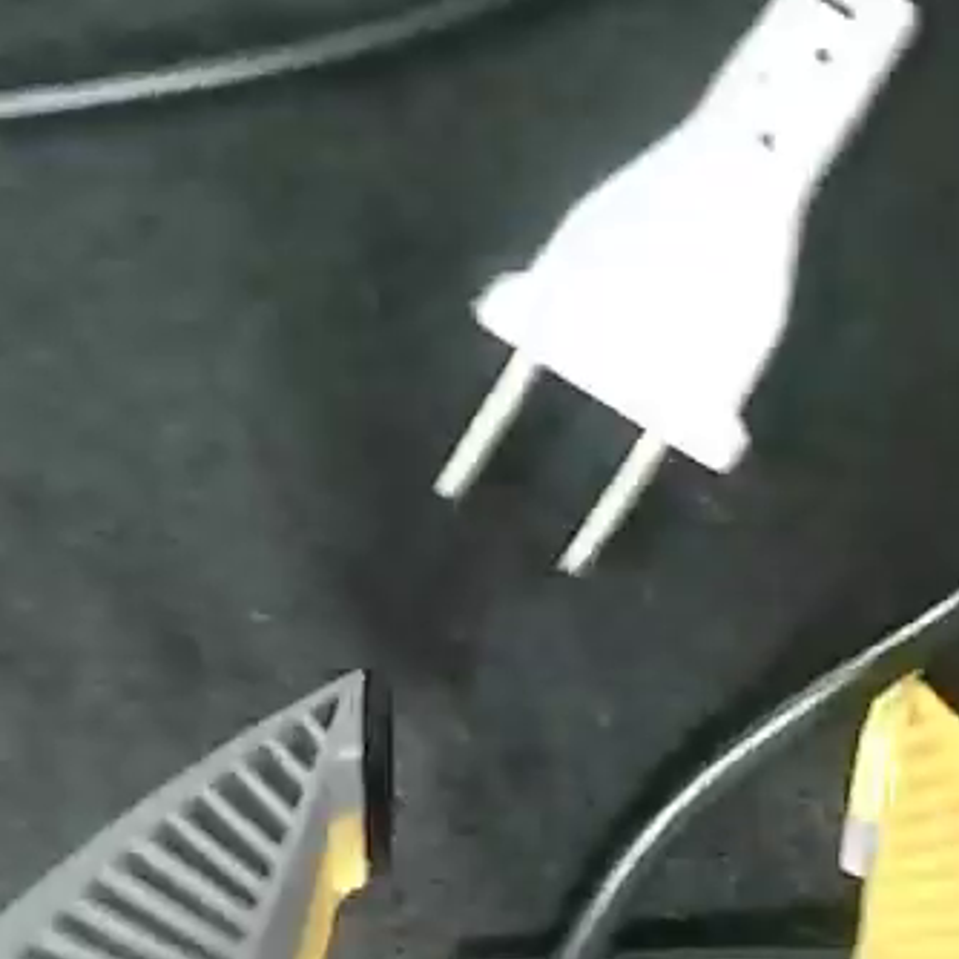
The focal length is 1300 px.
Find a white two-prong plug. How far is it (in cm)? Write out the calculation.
Position in the image: (653, 300)
Opposite edges: (606, 182), (777, 343)
Size in the image = √((777 - 606)² + (343 - 182)²) = 235 px
Actual size ≈ 1.9 cm
Depth = focal length · actual size / size in the image = 1300 · 1.9 / 235 = 10.5 cm
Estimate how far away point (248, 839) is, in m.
0.101
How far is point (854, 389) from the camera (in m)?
0.116
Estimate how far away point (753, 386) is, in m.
0.117
